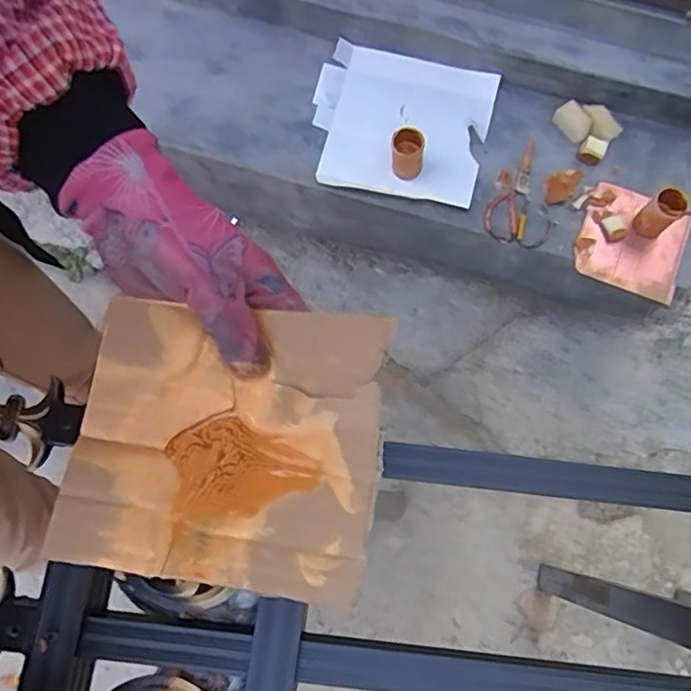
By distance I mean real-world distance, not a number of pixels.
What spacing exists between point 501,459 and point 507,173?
751 millimetres

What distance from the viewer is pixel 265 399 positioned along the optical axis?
0.303 m

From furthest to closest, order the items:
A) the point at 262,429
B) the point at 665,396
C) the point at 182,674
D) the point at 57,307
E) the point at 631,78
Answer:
the point at 665,396, the point at 631,78, the point at 57,307, the point at 182,674, the point at 262,429

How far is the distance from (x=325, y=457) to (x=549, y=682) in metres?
0.224

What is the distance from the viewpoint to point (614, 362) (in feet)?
3.718

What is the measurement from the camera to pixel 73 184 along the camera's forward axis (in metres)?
0.276

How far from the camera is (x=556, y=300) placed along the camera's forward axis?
1175 millimetres

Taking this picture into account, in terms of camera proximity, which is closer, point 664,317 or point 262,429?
point 262,429

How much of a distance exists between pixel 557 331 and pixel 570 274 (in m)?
0.158

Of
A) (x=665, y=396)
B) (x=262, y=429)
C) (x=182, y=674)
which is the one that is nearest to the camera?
(x=262, y=429)

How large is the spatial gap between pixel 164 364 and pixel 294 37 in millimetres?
939

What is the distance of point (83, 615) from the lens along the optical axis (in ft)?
1.232

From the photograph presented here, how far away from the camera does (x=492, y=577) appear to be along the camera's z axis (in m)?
1.070

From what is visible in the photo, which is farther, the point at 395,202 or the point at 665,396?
the point at 665,396

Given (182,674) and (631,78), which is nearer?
(182,674)

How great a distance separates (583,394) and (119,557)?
103.8 centimetres

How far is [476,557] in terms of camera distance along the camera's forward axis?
1.084m

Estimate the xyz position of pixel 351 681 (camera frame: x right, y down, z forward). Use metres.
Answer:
(0.004, 0.215, 0.360)

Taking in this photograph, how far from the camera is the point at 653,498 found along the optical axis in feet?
1.300

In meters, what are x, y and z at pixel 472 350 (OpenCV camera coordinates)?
(0.257, 0.010, 1.153)

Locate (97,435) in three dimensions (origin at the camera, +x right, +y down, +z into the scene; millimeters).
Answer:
(-127, 46, 298)

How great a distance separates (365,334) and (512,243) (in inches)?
30.49

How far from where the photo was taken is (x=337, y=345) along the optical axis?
11.56 inches
